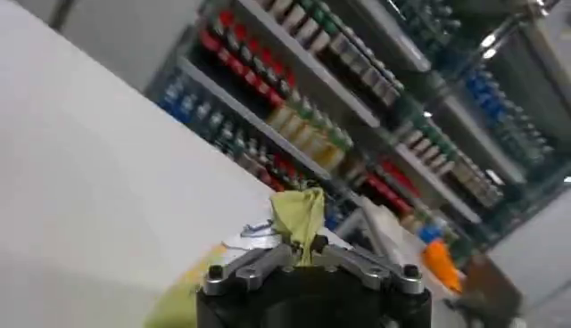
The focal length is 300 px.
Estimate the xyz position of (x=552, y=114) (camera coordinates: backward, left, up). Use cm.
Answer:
(-162.4, -147.8, 29.6)

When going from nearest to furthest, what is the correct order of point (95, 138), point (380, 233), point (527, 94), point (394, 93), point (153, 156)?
point (95, 138) → point (153, 156) → point (380, 233) → point (394, 93) → point (527, 94)

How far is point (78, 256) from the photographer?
0.273 metres

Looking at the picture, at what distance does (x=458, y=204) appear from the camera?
1.706m

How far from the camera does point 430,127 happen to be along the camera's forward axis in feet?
4.951

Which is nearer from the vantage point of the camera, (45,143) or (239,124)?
(45,143)

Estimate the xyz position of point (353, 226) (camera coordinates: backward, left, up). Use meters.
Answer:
(-1.418, -0.324, -0.285)

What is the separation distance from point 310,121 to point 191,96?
57.4 cm

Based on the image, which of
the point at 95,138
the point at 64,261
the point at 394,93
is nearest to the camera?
the point at 64,261

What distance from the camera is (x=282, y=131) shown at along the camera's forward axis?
4.561ft

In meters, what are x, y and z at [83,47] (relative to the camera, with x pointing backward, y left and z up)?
(-1.652, 1.149, 0.680)

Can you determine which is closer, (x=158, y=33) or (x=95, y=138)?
(x=95, y=138)

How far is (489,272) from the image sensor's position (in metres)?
1.003

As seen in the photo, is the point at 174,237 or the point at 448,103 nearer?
the point at 174,237

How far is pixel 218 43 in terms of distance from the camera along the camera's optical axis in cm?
120.6

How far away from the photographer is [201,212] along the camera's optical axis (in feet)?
1.480

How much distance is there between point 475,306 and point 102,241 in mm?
1196

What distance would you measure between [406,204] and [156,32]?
5.614ft

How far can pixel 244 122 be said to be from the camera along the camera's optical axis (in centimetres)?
154.7

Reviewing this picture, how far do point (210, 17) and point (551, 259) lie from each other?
3621 millimetres

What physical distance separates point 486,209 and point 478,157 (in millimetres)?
336

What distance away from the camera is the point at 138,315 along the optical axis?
0.273m

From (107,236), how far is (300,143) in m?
1.158
